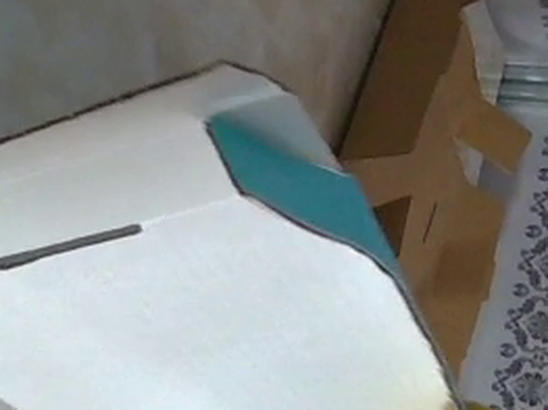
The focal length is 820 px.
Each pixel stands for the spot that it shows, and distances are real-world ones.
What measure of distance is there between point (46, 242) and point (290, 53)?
262mm

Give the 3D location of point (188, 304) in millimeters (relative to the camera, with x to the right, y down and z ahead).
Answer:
(-20, 23, 189)

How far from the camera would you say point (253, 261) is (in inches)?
6.78

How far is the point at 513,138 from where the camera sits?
0.69 metres

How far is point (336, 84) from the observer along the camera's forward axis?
466 millimetres

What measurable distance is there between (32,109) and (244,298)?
11.4 centimetres

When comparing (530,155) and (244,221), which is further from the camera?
(530,155)

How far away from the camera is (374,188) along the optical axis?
47.8 centimetres

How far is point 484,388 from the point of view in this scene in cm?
79.9

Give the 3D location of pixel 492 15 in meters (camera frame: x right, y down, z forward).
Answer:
(0.198, -0.174, 0.775)

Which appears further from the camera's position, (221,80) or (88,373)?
(88,373)

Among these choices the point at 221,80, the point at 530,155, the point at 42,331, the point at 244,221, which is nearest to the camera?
the point at 221,80

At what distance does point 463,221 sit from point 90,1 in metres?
0.51

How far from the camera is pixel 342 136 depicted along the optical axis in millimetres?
484

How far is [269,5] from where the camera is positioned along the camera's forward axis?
386mm

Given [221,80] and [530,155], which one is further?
[530,155]

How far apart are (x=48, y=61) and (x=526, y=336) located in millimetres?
644

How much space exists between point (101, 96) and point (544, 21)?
0.58m

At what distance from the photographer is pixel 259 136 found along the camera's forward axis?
0.14 metres

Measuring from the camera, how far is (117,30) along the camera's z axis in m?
0.29

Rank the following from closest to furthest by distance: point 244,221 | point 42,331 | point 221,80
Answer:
point 221,80 → point 244,221 → point 42,331

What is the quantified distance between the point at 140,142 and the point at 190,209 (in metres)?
0.02

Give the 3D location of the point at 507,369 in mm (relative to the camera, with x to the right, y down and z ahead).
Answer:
(217, 154, 796)
